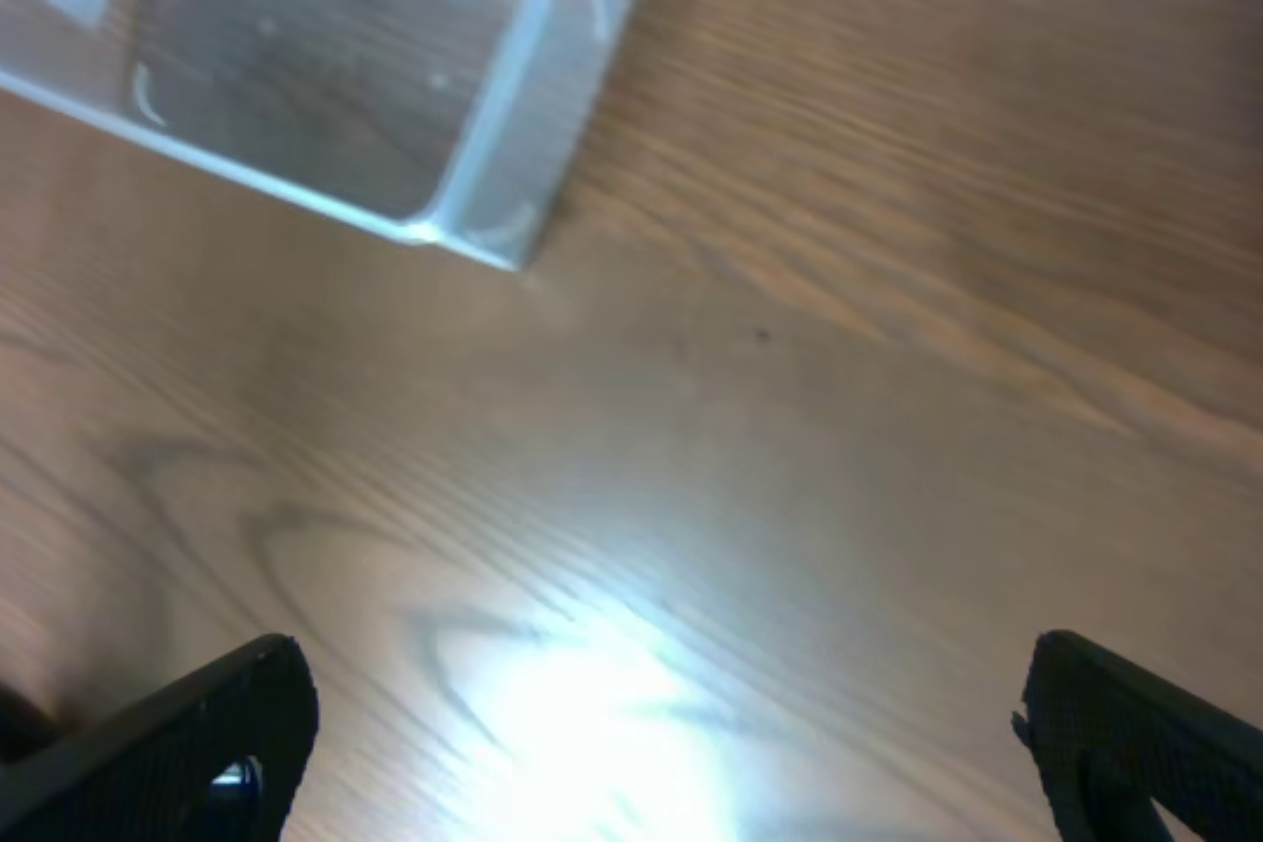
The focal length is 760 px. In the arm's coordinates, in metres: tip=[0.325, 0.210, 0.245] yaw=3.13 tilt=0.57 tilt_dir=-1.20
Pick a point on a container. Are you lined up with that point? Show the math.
Container: pixel (389, 108)
Where the gripper would land: (792, 549)
Error right in the picture ≈ -0.207 m
Error up in the picture ≈ 0.229 m
Picture right, in the arm's axes = (cos(yaw), sin(yaw)) = (cos(3.13), sin(3.13)) = (-1.000, 0.012)
Picture up, in the arm's axes = (-sin(yaw), cos(yaw)) = (-0.012, -1.000)
Move = error right × picture right + error up × picture up = -0.207 × (-1.000, 0.012) + 0.229 × (-0.012, -1.000) = (0.204, -0.231) m
Target = tip + move = (0.325, 0.210) + (0.204, -0.231) = (0.529, -0.021) m
Length of the move = √(0.204² + (-0.231)²) = 0.308 m
Lined up (within 0.02 m)? 0.308 ≥ 0.02, so no
